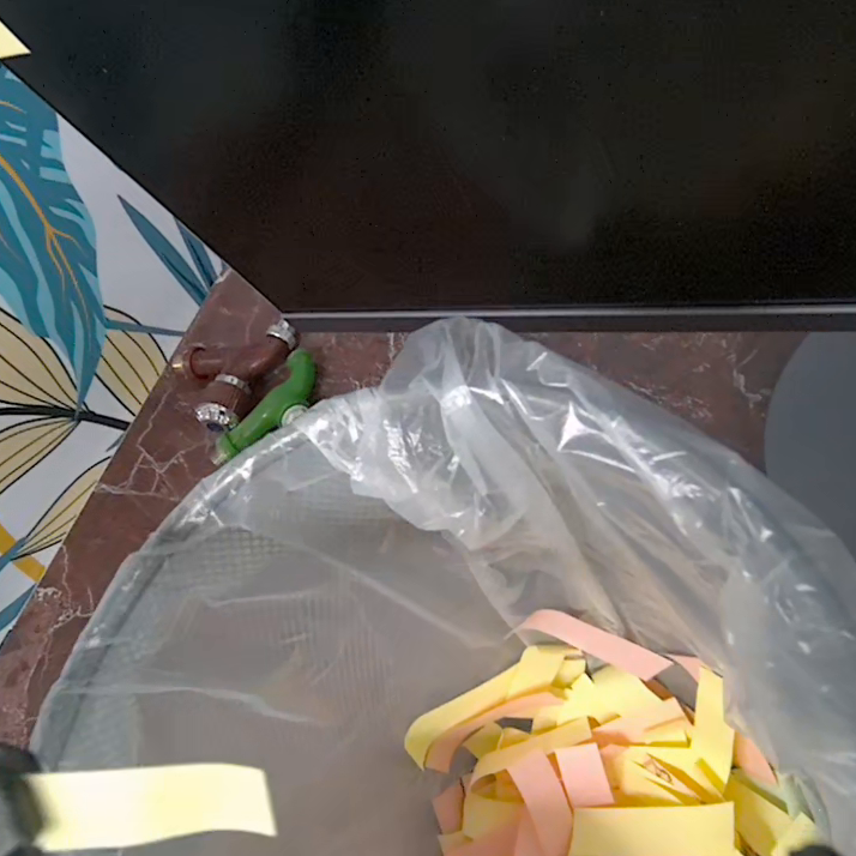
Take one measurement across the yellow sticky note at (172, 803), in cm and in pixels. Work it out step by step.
Physical size: about 4.4 cm
Opposite edges: (43, 814), (269, 796)
Apparent size = sqrt((269 - 43)^2 + (814 - 796)^2) = 227 px
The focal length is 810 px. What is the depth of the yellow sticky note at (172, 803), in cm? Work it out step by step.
Depth = focal length * physical size / apparent size = 810 * 4.4 / 227 = 15.7 cm
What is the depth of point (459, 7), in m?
0.21
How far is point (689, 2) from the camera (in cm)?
18.9
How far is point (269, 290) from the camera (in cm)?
38.7
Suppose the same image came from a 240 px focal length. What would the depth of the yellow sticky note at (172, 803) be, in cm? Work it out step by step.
Depth = focal length * physical size / apparent size = 240 * 4.4 / 227 = 4.7 cm
